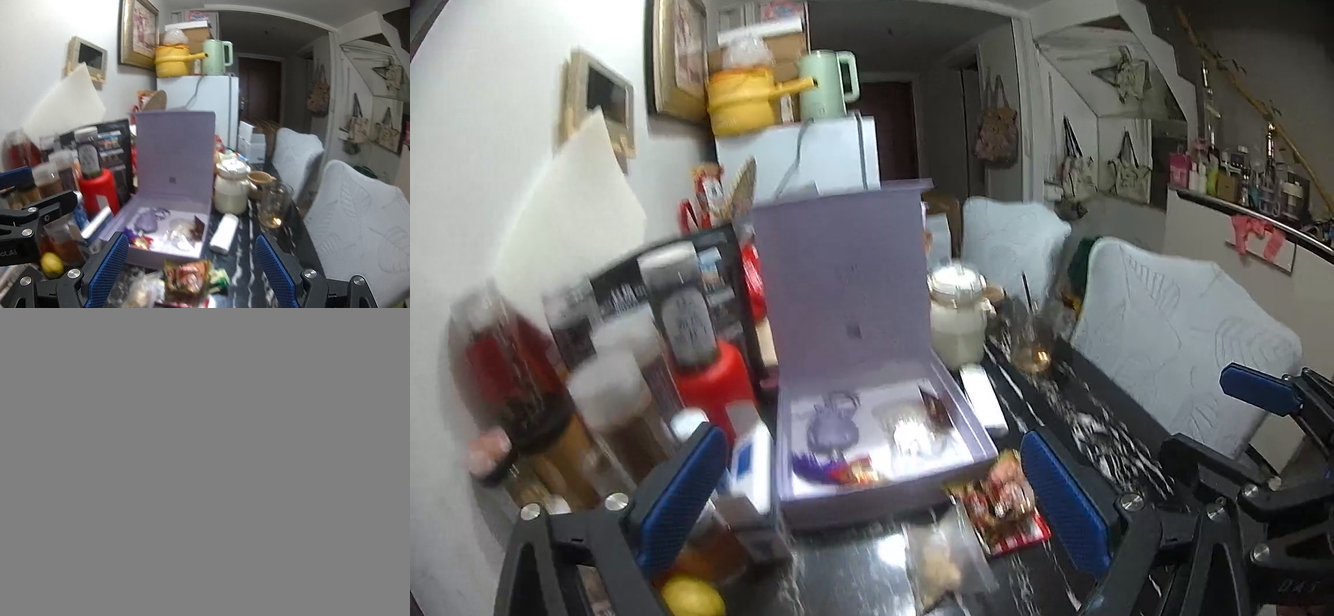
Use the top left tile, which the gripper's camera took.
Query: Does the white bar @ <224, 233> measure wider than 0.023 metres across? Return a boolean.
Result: true
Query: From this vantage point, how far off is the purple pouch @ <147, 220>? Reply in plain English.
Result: The purple pouch @ <147, 220> sits about 0.475 metres away.
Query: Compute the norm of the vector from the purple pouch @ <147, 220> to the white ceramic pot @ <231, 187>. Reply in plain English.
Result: roughly 0.238 metres
